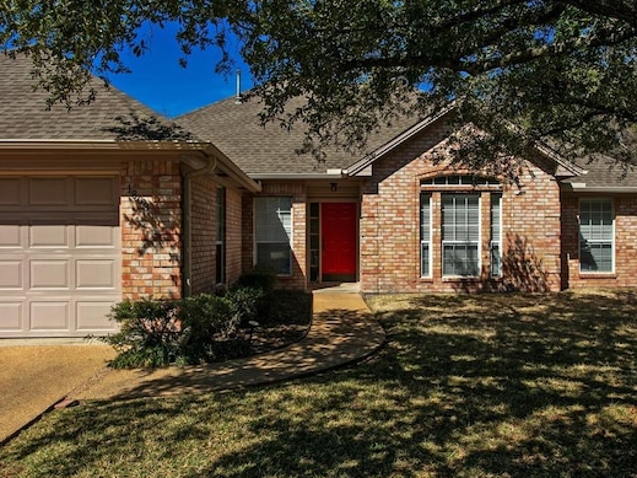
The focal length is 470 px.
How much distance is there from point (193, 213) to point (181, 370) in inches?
106

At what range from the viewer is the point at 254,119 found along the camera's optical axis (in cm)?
1613

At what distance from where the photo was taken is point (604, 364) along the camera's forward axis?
610 cm

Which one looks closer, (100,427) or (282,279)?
(100,427)

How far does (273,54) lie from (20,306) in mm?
5501

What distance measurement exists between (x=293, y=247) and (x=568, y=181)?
806 centimetres

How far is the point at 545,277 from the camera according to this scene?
1245 centimetres

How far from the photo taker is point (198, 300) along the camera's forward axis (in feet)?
21.5

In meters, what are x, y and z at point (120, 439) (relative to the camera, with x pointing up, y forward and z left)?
(-1.70, 4.04, 1.68)

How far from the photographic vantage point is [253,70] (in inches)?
220

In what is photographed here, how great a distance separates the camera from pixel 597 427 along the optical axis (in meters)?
4.19

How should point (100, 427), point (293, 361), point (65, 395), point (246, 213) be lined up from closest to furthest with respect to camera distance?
1. point (100, 427)
2. point (65, 395)
3. point (293, 361)
4. point (246, 213)

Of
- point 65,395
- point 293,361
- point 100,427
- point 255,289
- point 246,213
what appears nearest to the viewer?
point 100,427

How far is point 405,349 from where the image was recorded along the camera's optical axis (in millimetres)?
6896

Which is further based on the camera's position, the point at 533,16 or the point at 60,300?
the point at 60,300

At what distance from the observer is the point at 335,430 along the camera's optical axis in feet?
13.6

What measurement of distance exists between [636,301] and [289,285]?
28.6 feet

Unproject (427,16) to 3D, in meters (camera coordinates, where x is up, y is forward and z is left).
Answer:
(2.17, 4.53, -1.07)

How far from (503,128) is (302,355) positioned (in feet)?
14.2

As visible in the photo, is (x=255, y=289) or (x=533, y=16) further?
(x=255, y=289)

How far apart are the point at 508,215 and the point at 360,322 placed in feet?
20.1

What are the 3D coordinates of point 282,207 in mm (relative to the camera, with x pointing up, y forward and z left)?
(897, 13183, 995)

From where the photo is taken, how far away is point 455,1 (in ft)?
14.9
